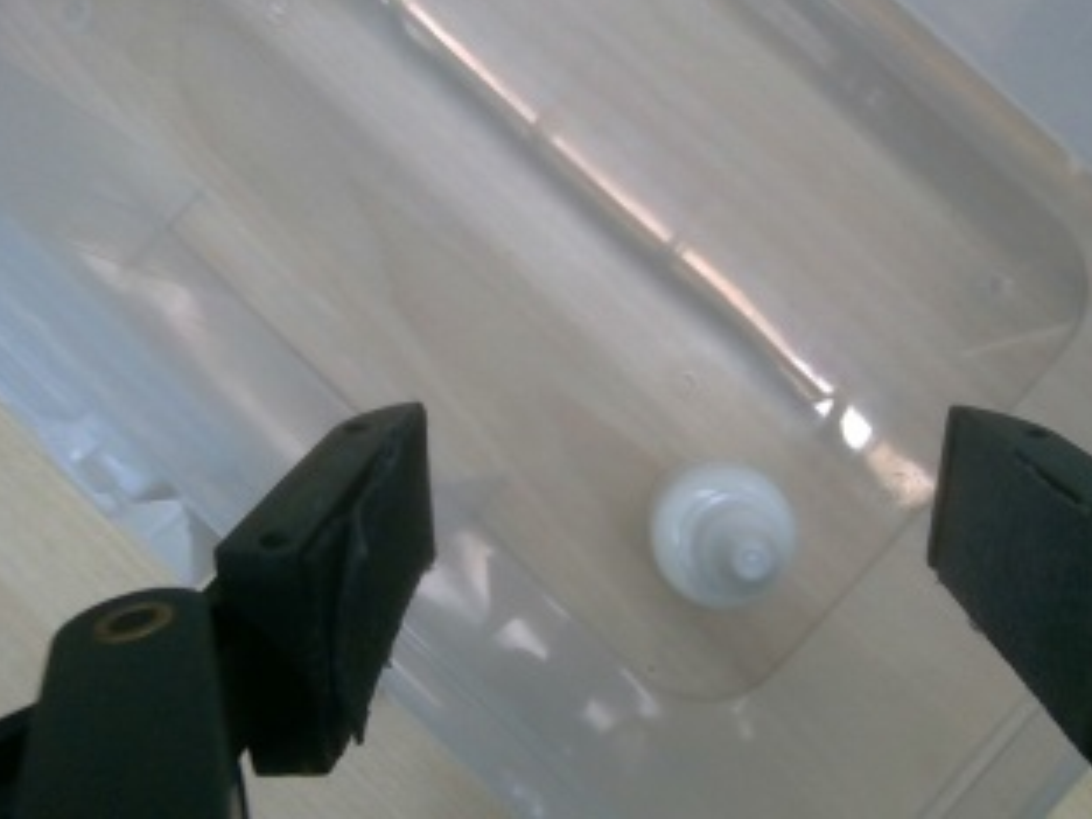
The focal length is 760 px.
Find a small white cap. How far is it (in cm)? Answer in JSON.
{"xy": [722, 512], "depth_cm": 21.5}
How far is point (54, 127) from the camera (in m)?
0.22
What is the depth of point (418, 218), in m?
0.22
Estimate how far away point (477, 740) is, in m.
0.21
